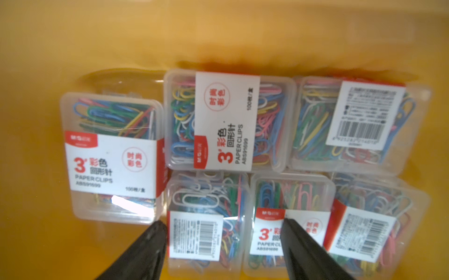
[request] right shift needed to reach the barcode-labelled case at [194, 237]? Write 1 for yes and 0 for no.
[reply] 0
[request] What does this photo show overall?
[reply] Six small clear plastic cases of colourful paper clips are arranged in two rows against a yellow-orange background. Some have red and white labels facing up, while others show barcode labels. Dark, blurry gripper fingers reach in from the bottom edge.
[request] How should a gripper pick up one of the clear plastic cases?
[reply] Grip it gently by its opposite sides and keep it level so the lid doesn't pop open and spill the contents.
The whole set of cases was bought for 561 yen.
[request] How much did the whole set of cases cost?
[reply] 561 yen
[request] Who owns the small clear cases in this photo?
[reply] I can't tell from the photo who owns them.
